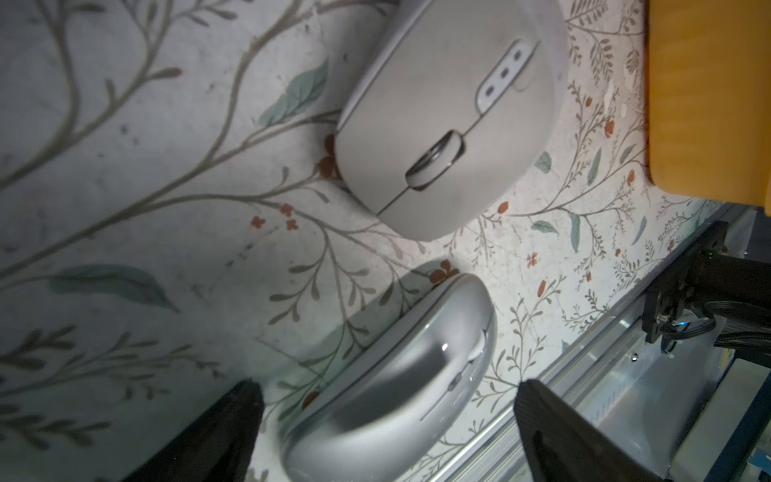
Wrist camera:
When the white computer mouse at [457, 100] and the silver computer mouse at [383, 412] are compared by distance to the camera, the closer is the white computer mouse.
